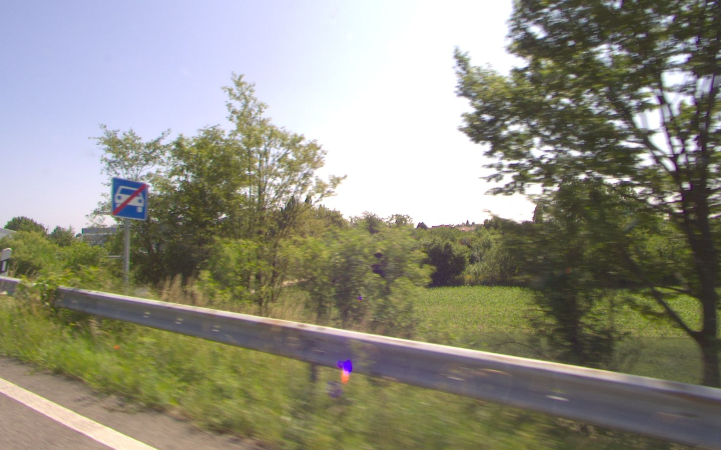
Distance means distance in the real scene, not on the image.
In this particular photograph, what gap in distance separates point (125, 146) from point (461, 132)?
11641 millimetres

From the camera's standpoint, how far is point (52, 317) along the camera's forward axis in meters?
7.13

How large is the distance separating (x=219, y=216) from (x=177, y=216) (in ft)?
3.77

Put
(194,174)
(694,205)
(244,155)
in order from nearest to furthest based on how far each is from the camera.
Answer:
(694,205)
(244,155)
(194,174)

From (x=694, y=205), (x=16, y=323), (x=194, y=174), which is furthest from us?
(x=194, y=174)

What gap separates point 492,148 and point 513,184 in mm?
849

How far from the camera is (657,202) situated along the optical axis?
7.65 m

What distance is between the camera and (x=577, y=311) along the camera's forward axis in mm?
6911

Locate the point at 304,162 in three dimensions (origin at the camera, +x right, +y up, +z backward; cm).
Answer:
(-146, 157, -1216)

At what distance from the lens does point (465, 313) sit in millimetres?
33643

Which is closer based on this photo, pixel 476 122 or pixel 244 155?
pixel 476 122

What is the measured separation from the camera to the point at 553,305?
6.51 meters

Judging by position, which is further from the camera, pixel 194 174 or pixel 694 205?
pixel 194 174

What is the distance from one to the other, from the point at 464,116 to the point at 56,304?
756 cm

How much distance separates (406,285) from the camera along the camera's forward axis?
1006cm

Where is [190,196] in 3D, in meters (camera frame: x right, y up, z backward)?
(-4.70, 0.75, -12.98)

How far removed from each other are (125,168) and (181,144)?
272cm

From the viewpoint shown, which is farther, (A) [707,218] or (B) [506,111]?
(B) [506,111]

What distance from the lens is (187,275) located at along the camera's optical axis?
13504 mm

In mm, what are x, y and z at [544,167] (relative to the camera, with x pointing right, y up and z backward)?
(3427, 1034, -8502)

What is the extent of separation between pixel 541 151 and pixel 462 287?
4114 cm

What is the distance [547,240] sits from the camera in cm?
763

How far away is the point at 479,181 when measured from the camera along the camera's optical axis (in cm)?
919
